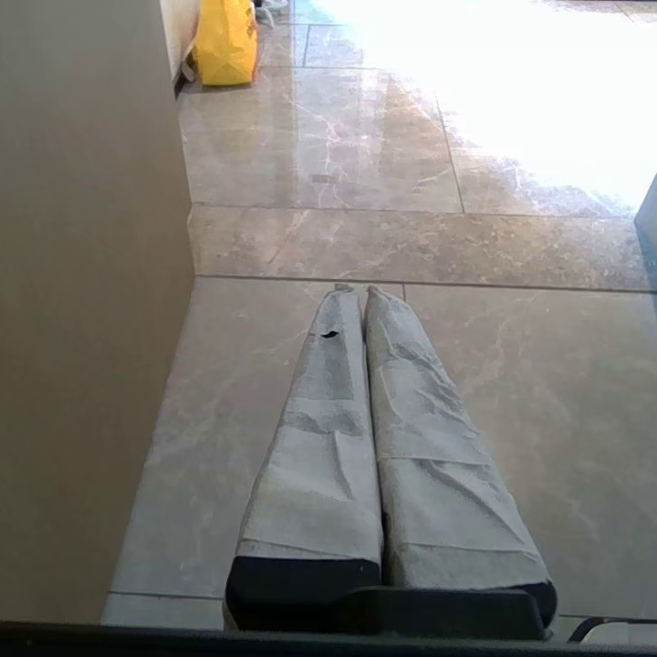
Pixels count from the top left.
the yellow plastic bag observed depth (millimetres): 1678
